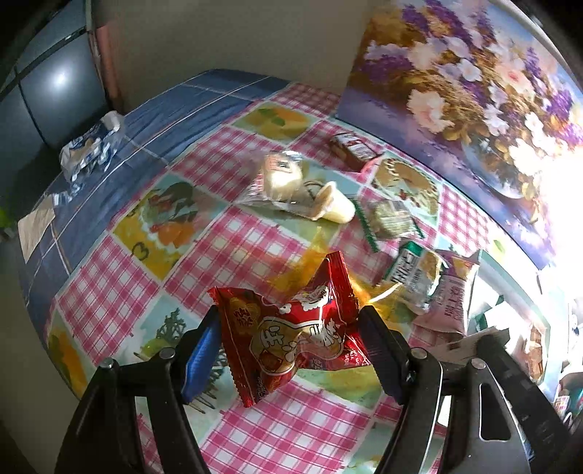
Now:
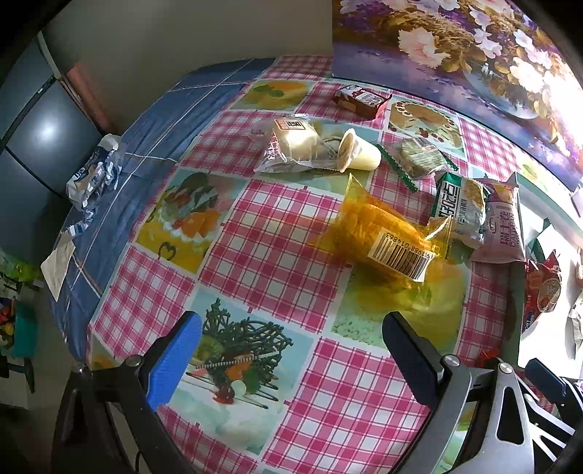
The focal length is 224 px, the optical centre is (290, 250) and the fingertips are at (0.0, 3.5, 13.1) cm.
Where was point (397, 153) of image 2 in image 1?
[370, 213]
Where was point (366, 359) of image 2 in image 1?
[296, 390]
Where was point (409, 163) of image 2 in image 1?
[377, 225]
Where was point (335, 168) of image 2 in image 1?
[308, 216]
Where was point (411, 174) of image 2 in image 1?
[378, 235]
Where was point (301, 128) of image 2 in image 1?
[288, 171]
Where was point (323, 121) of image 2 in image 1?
[312, 163]
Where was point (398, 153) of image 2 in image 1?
[371, 213]
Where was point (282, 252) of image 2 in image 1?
[242, 281]
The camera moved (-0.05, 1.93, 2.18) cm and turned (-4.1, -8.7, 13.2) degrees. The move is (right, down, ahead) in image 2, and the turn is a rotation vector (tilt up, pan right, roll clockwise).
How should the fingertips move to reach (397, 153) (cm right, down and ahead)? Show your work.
Match in image 1: (370, 213)
Lens distortion: too large to triangulate
Estimated depth ≈ 20.0 cm
Right of the camera ≈ 11.2 cm
Down from the camera ≈ -10.2 cm
From the fingertips = (right, down, depth) - fingertips = (11.2, -10.2, 20.0) - (0.0, 3.5, 13.1) = (11.2, -13.7, 6.9) cm
Would the fingertips close on that exact spot? no
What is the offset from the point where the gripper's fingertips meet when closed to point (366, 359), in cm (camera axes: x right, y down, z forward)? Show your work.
Match in image 1: (296, 390)
Lens distortion: too large to triangulate
Estimated depth ≈ 15.2 cm
Right of the camera ≈ 5.8 cm
Down from the camera ≈ 8.4 cm
From the fingertips = (right, down, depth) - fingertips = (5.8, 8.4, 15.2) - (0.0, 3.5, 13.1) = (5.8, 4.9, 2.1) cm
Would the fingertips close on that exact spot? no
